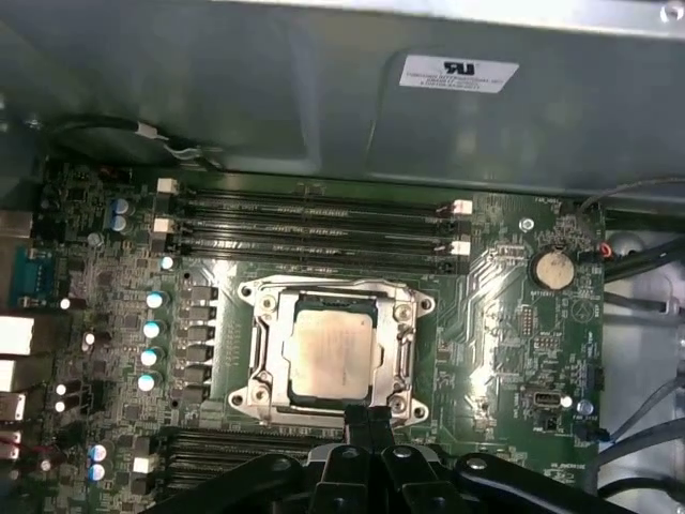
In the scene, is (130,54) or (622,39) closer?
(622,39)

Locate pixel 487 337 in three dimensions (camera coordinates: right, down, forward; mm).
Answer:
(78, 40, 223)

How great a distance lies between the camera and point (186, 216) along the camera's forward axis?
21.8 centimetres

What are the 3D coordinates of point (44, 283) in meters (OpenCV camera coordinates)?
(-0.152, 0.011, 0.216)

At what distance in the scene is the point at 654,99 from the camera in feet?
0.388

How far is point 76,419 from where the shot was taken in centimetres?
21.5

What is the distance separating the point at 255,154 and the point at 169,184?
44 millimetres

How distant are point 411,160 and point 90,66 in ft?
0.424

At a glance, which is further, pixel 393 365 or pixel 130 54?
pixel 393 365

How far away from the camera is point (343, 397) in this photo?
0.211m

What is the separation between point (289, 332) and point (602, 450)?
17.3 cm

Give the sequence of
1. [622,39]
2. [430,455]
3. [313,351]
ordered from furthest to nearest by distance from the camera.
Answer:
[313,351] → [430,455] → [622,39]

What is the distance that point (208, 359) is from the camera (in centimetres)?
21.5

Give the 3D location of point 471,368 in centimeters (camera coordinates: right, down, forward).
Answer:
(6.9, 5.6, 22.2)

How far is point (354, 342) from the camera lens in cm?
21.3

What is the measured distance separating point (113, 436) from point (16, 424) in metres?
0.043

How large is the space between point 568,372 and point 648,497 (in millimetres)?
86

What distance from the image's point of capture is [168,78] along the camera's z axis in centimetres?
13.7

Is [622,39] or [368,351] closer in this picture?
[622,39]

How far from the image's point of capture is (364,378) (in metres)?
0.212

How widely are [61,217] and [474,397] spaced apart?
237mm

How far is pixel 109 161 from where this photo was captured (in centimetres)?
21.8

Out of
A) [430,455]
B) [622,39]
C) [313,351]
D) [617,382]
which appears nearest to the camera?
[622,39]
